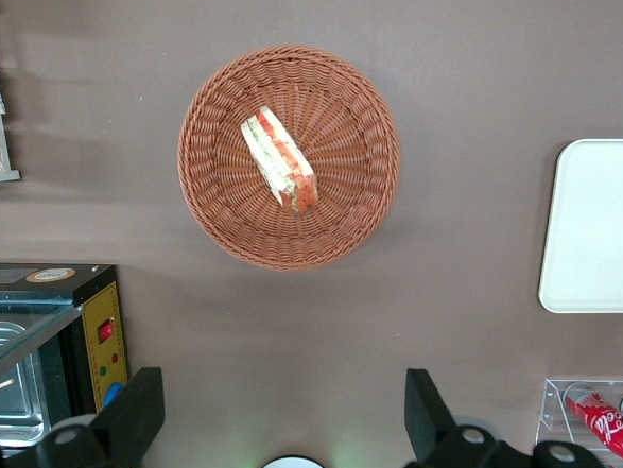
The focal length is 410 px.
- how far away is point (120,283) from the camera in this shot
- about 65.4 cm
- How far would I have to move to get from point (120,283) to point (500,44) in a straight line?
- about 65.8 cm
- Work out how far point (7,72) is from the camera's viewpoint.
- about 58.5 cm
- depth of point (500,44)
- about 55.3 cm
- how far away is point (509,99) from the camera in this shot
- about 56.9 cm
